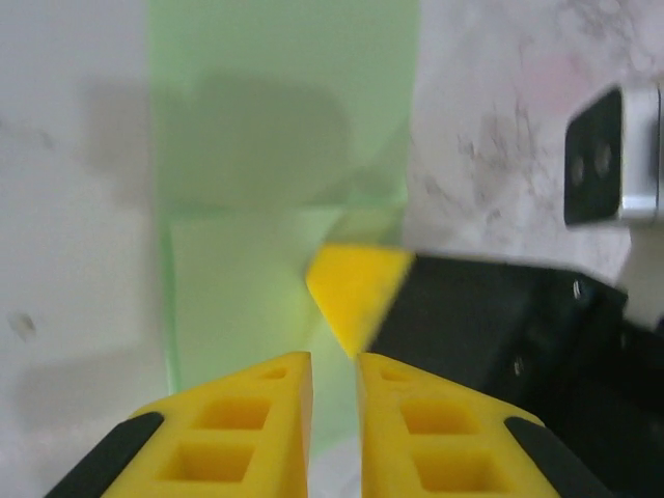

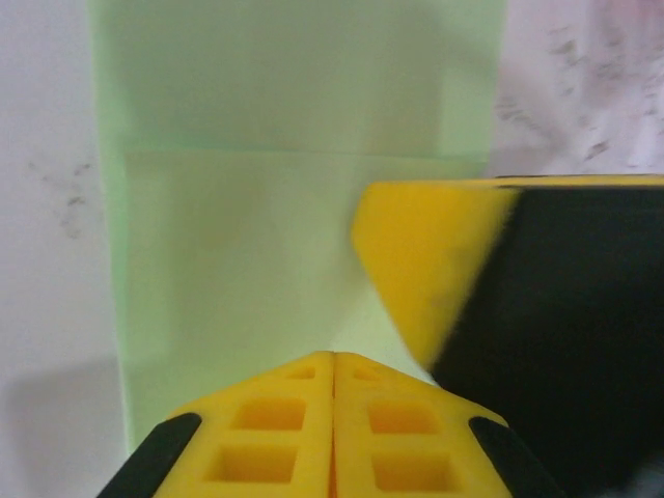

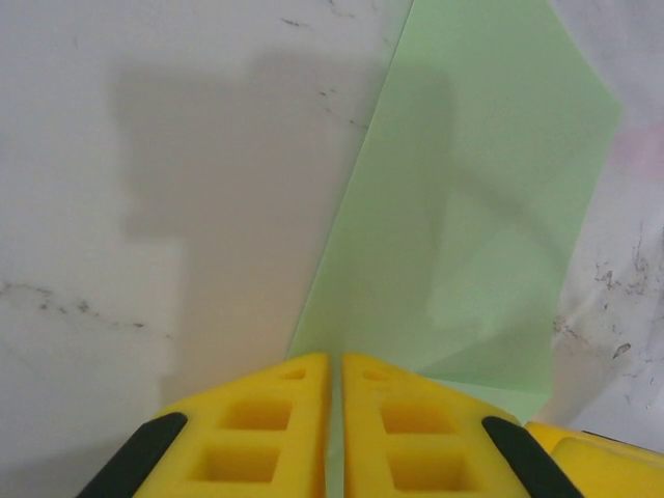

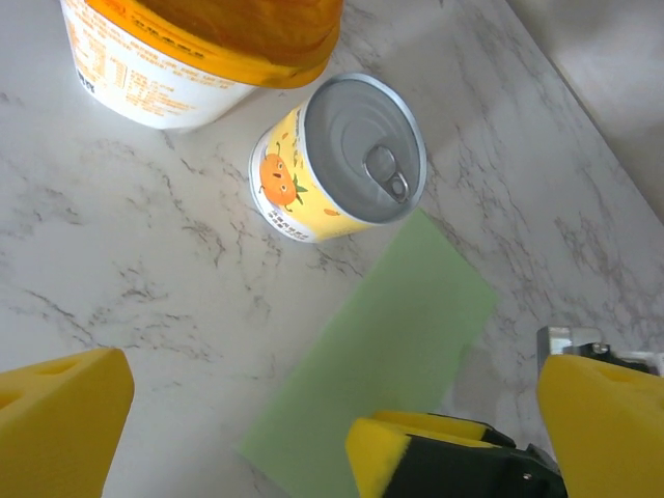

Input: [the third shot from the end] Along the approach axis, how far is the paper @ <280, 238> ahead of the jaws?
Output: 1.0cm.
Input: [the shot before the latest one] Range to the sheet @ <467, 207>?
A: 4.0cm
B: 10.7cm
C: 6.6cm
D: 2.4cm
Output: B
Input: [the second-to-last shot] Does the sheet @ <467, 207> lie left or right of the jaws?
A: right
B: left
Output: A
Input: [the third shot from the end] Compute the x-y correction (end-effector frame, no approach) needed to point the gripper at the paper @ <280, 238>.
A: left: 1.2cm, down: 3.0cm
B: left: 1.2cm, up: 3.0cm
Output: B
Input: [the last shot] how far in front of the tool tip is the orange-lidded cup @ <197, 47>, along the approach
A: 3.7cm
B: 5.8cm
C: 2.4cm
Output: B
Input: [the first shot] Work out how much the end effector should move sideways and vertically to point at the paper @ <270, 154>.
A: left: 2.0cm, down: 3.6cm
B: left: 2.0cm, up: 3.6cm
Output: B
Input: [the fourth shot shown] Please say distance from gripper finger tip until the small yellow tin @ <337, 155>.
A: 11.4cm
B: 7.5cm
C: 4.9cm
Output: A
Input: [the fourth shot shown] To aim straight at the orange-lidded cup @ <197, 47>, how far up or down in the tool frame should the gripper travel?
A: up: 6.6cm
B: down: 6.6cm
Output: A
